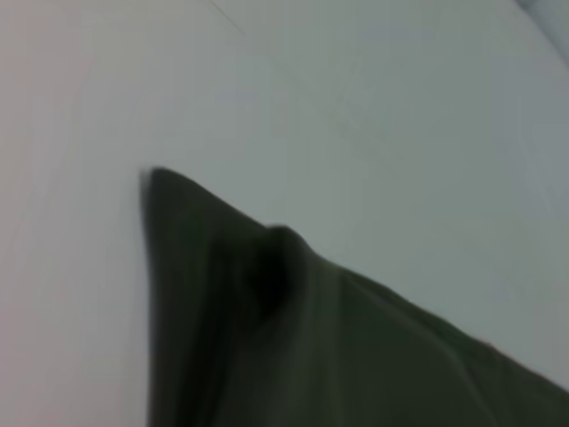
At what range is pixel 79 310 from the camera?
22.5 cm

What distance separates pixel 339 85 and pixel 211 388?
23.4 cm

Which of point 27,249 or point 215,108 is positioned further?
point 215,108

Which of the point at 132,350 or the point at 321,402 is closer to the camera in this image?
the point at 132,350

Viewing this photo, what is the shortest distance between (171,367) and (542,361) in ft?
1.038

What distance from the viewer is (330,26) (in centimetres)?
46.7

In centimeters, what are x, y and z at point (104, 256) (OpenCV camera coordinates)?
(-5.5, 1.3, 24.1)

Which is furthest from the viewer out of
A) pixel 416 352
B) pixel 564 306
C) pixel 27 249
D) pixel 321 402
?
pixel 564 306

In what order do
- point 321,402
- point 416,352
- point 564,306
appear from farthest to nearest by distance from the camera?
point 564,306, point 416,352, point 321,402

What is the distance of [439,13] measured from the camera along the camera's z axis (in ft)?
2.196

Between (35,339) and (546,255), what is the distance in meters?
0.470

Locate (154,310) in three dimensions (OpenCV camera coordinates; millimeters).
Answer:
(-41, 30, 246)

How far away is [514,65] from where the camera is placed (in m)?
0.804

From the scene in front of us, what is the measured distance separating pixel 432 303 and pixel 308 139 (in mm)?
108

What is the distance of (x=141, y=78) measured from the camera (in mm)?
296

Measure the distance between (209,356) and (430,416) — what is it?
0.443ft

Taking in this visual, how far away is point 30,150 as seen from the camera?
237mm

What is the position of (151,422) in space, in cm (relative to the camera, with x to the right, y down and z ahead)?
(-3.8, 6.0, 22.6)

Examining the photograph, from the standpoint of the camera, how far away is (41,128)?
245 millimetres

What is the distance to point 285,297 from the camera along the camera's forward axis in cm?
29.9

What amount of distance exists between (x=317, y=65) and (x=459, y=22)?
13.04 inches

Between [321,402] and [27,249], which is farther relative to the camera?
[321,402]

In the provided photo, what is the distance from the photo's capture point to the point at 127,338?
0.233 metres
